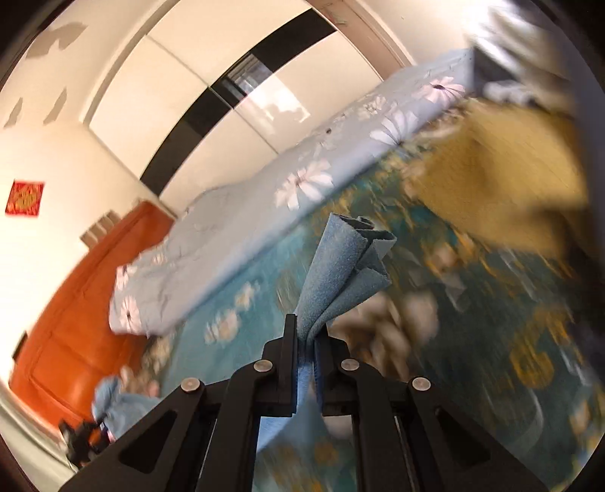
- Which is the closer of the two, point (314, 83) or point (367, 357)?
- Point (367, 357).
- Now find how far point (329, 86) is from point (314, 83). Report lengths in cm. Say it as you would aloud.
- Ten centimetres.
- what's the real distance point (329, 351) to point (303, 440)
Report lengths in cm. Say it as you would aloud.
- Fifteen centimetres.
